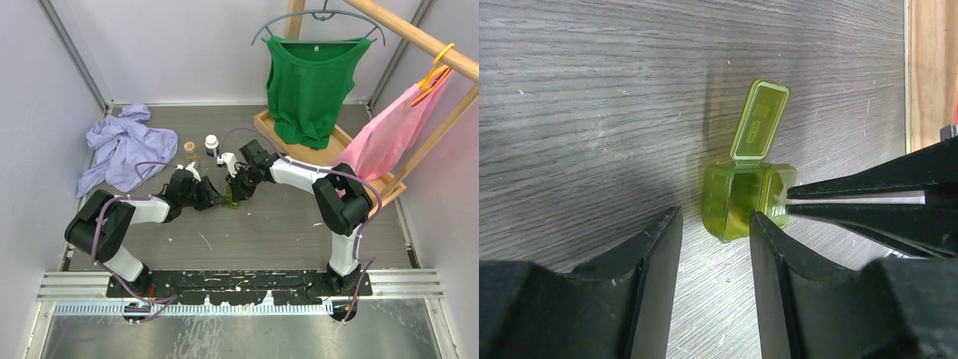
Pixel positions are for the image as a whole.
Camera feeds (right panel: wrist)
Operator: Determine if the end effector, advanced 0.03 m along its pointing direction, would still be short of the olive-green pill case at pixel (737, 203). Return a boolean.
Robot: false
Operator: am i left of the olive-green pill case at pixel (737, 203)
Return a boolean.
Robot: true
